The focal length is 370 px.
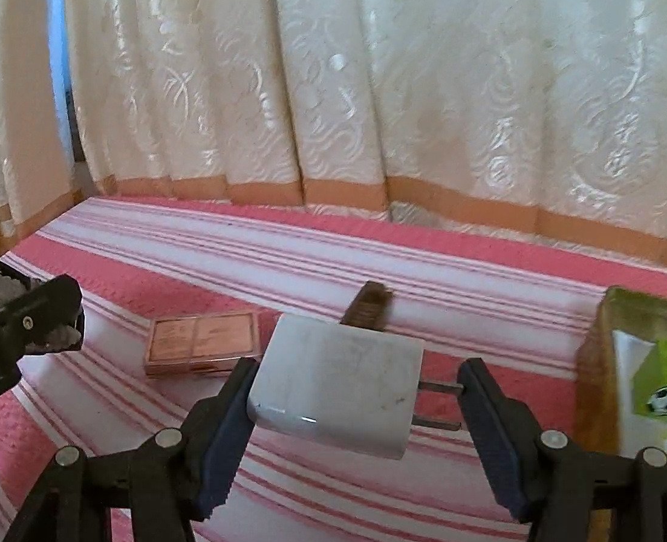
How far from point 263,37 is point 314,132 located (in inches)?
4.23

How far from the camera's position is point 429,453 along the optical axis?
166 mm

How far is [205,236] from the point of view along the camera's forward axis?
1.209 feet

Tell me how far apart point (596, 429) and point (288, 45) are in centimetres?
35.8

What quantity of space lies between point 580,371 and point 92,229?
0.526 m

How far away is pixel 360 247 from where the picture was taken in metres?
0.335

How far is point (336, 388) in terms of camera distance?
10.0cm

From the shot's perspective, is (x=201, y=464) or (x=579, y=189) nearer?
(x=201, y=464)

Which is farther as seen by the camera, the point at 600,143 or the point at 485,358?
the point at 600,143

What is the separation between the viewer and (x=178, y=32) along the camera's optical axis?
33.3 cm

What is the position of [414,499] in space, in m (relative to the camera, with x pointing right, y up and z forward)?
(0.036, -0.106, 0.145)

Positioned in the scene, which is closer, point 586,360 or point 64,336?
point 64,336

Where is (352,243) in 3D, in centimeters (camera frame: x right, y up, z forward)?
(1.7, 2.5, 34.2)

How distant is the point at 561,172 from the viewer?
0.962 ft

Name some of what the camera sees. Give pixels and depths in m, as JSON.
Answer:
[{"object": "green brick", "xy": [663, 383], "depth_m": 0.134}, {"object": "rose-gold flat case", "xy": [204, 344], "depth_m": 0.212}, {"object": "brown comb", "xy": [368, 308], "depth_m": 0.242}, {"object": "white plug charger", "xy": [337, 383], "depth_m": 0.101}, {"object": "gold tin box", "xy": [606, 335], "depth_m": 0.157}, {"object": "pink-and-white striped bed cover", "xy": [355, 504], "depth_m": 0.145}]

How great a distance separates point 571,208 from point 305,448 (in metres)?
0.319

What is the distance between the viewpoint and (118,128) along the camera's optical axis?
0.425 meters

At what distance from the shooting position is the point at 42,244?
0.385 m
